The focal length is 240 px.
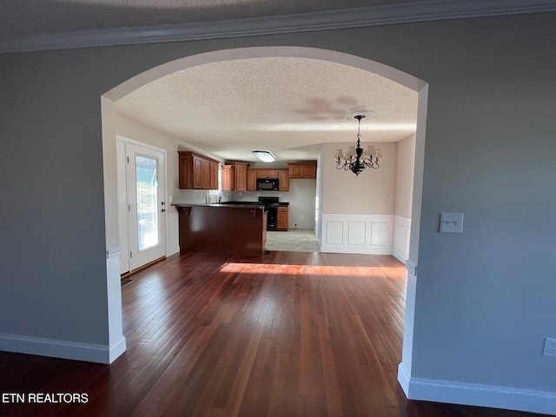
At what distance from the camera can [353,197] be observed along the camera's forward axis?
17.0ft

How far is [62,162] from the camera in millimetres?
1726

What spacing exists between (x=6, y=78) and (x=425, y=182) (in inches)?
116

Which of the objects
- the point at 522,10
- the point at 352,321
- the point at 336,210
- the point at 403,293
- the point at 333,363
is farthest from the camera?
the point at 336,210

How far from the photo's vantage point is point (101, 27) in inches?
60.9

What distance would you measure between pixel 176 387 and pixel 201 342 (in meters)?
0.48

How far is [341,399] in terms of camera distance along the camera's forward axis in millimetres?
1500

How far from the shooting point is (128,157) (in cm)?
365

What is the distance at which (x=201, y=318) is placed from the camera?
243 cm

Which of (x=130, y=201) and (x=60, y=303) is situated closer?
(x=60, y=303)

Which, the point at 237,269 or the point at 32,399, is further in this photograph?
the point at 237,269

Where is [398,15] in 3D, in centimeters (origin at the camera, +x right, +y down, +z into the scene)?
(67, -108, 135)

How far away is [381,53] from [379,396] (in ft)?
6.90

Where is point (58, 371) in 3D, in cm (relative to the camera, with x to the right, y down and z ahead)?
(-155, 115, 170)

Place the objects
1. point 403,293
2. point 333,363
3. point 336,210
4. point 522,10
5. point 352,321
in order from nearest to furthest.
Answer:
point 522,10 < point 333,363 < point 352,321 < point 403,293 < point 336,210

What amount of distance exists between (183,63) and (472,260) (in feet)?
7.26

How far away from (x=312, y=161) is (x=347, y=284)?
5.59 meters

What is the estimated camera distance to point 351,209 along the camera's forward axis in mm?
5195

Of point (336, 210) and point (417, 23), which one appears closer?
point (417, 23)

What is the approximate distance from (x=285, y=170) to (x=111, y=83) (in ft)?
22.7

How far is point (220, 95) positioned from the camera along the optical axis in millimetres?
2686

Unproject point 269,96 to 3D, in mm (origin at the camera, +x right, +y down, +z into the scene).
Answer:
(-92, -1246, 2688)

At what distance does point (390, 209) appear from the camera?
16.7 feet
